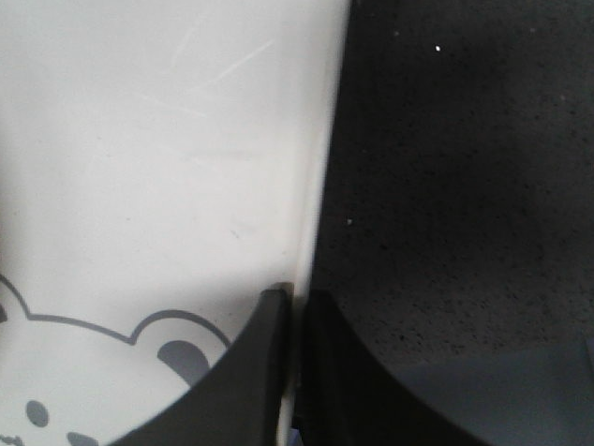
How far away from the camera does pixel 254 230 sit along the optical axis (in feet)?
0.41

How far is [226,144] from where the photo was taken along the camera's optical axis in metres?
0.12

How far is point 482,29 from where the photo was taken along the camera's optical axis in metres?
0.26

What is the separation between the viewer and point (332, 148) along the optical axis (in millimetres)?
271

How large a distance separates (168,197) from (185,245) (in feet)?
0.05

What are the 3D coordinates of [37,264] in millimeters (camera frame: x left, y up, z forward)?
(78, -12, 141)

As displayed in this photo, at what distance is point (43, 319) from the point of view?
14.5 cm

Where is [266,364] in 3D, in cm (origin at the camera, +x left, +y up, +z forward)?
(0.5, -2.4, 8.1)

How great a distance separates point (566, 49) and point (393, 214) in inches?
5.00

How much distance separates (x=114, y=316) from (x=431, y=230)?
0.625ft

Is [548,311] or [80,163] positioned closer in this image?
[80,163]

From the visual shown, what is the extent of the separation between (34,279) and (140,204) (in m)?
0.04

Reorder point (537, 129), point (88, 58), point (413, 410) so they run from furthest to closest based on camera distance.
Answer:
point (537, 129), point (88, 58), point (413, 410)

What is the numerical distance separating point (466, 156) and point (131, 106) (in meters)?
0.20

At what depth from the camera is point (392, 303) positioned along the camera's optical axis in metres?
0.28

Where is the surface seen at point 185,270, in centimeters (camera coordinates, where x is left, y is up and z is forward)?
(3.1, -1.3, 13.1)

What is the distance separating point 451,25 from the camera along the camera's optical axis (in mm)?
260

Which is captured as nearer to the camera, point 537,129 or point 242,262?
point 242,262

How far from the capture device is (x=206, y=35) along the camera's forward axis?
0.371 ft

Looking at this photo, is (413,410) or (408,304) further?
(408,304)

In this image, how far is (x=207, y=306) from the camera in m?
0.13

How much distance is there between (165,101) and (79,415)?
10.4 cm

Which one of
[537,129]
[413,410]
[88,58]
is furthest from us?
[537,129]
